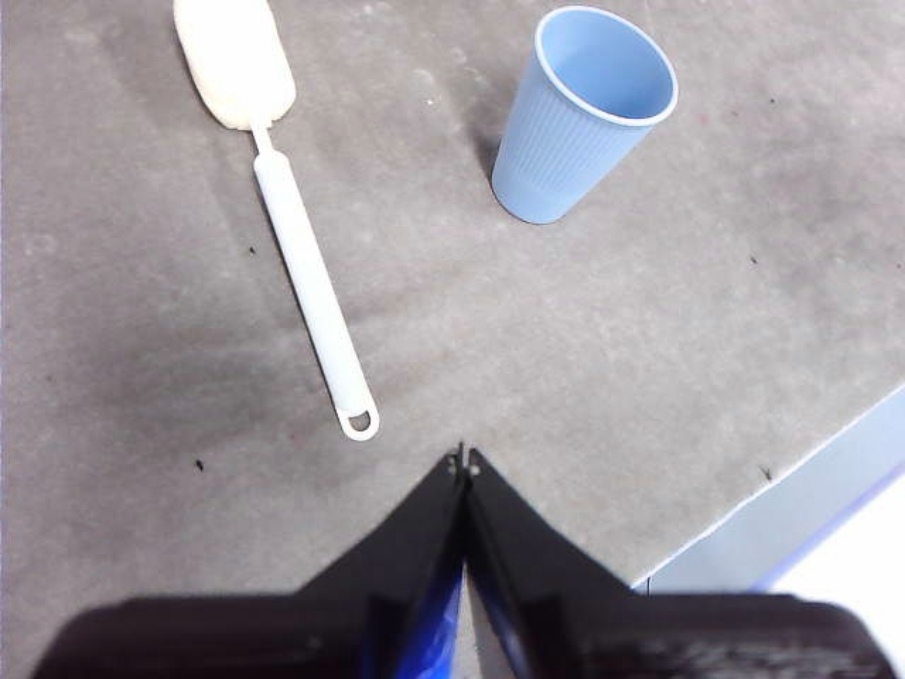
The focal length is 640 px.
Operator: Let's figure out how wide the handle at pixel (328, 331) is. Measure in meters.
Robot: About 0.018 meters.
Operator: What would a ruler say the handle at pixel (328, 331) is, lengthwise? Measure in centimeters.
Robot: Maybe 16.8 centimeters.
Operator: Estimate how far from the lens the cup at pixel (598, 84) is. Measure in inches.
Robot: The camera is 14.8 inches from the cup at pixel (598, 84).
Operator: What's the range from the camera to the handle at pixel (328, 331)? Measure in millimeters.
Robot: The handle at pixel (328, 331) sits about 327 millimeters away.
